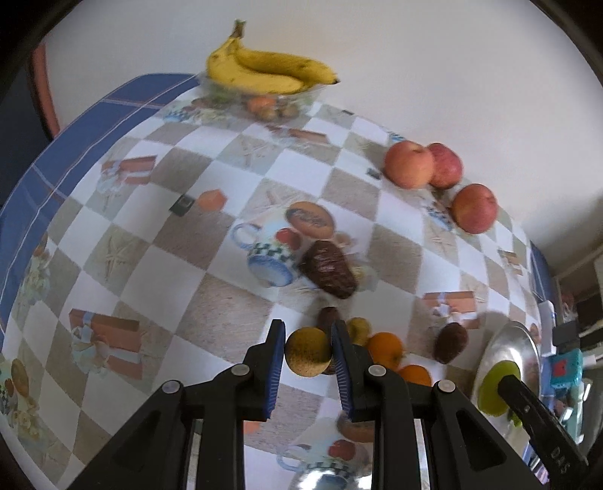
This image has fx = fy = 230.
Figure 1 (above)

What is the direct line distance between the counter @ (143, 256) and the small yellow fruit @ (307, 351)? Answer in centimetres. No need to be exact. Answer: 18cm.
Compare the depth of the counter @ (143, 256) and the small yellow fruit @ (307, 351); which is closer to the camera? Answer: The small yellow fruit.
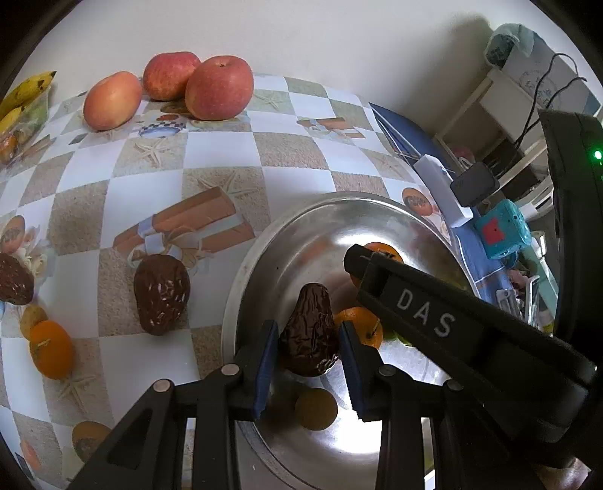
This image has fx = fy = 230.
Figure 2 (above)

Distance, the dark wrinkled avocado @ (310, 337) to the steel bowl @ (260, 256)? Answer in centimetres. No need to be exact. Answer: 5cm.
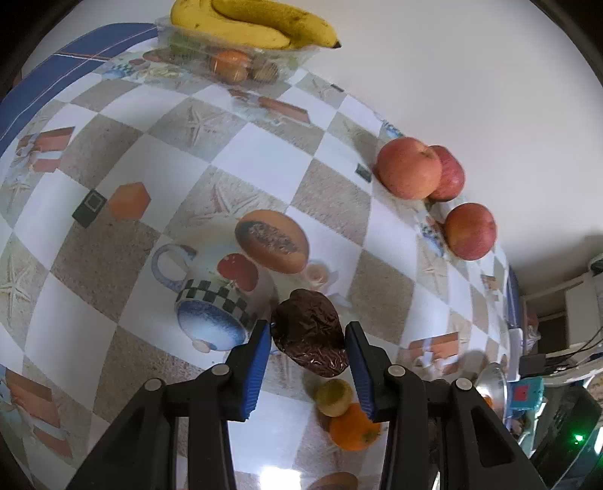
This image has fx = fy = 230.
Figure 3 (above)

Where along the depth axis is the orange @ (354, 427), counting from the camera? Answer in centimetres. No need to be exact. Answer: 12cm.
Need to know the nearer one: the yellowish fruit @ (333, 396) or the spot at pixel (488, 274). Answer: The yellowish fruit @ (333, 396).
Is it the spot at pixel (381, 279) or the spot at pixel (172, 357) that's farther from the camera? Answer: The spot at pixel (381, 279).
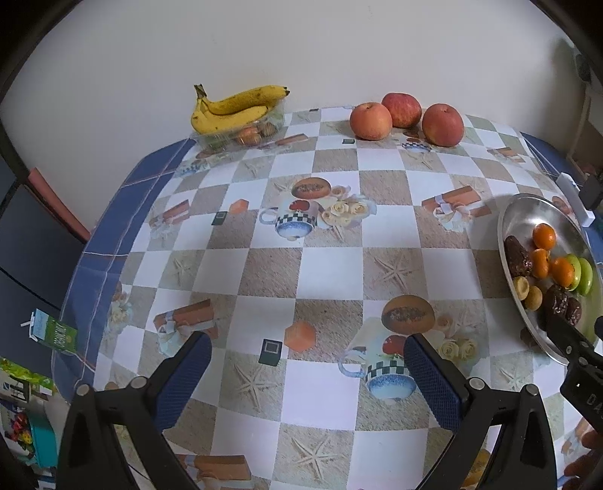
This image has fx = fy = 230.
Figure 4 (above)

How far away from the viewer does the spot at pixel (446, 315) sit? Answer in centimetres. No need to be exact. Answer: 19cm.
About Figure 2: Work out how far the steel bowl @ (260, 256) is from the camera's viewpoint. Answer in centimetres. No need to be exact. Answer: 12cm.
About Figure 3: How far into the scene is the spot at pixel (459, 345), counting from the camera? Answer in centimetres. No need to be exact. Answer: 22cm.
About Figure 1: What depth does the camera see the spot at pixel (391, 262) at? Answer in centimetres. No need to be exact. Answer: 24cm.
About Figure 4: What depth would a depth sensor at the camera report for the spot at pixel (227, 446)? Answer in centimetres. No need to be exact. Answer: 16cm.
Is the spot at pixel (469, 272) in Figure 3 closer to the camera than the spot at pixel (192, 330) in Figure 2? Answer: No.
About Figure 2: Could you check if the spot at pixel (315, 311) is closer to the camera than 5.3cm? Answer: No.
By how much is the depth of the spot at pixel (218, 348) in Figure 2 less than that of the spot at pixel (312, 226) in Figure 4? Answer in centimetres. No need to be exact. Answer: 15cm.
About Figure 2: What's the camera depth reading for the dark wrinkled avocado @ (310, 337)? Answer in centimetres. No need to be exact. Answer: 11cm.
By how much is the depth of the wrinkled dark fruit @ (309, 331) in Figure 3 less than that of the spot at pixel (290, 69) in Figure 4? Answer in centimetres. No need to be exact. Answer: 25cm.
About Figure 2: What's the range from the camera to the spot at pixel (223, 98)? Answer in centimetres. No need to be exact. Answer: 17cm.
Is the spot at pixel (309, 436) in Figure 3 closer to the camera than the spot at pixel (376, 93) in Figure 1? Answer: Yes.
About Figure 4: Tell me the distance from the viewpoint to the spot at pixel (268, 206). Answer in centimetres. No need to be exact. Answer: 30cm.
